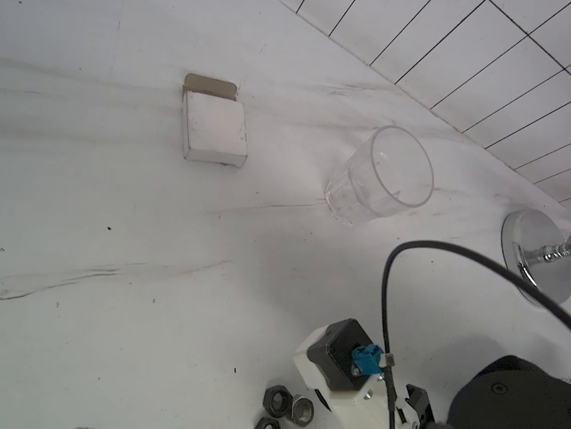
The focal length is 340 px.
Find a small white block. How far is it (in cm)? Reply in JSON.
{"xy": [212, 114], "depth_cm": 34.5}
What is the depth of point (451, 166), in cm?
52.7
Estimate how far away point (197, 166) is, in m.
0.34
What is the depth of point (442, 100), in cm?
53.5
